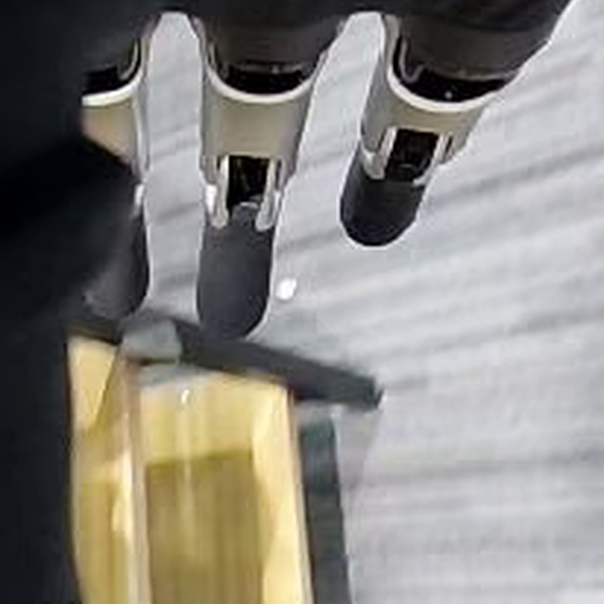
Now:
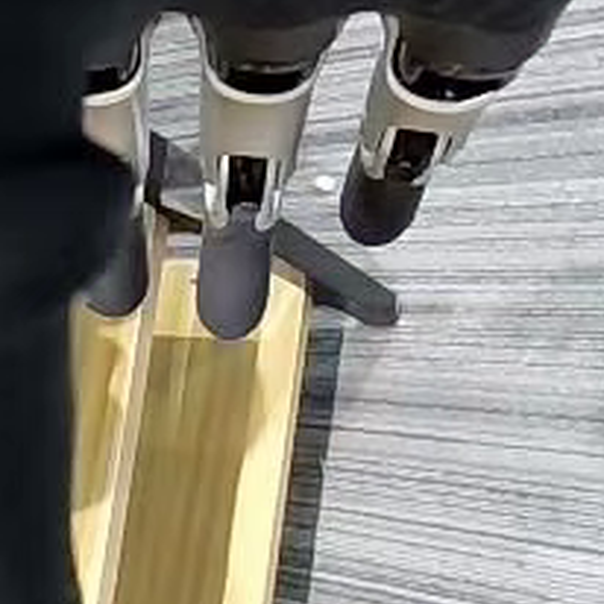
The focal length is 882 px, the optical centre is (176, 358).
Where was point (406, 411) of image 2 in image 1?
[409, 484]
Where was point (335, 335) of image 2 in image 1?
[325, 426]
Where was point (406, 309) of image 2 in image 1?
[386, 389]
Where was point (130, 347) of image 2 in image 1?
[125, 484]
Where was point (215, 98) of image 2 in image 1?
on the gripper
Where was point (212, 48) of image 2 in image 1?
on the gripper
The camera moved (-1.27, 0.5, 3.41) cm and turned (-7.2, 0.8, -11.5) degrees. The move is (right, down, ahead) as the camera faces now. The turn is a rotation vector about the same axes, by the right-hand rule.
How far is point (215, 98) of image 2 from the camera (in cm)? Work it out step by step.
Same point in image 1: it moves with the camera, so can't triangulate
Depth ≈ 13.1 cm
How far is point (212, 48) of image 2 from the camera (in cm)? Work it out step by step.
Same point in image 1: it moves with the camera, so can't triangulate
Depth ≈ 11.9 cm
